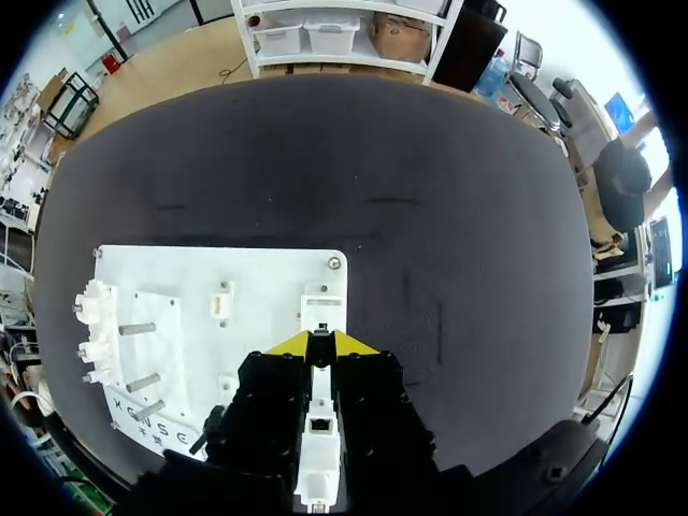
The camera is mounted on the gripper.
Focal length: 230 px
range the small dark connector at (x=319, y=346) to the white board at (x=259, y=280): 9 cm
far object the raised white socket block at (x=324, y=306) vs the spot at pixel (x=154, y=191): The spot at pixel (x=154, y=191)
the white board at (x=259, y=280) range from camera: 17 cm
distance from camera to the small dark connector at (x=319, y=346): 10 cm
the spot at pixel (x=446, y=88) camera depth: 102 cm
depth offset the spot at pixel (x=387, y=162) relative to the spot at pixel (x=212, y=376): 5 cm
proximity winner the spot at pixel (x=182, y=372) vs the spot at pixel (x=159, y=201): The spot at pixel (x=182, y=372)
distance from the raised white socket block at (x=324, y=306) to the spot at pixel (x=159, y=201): 20 cm
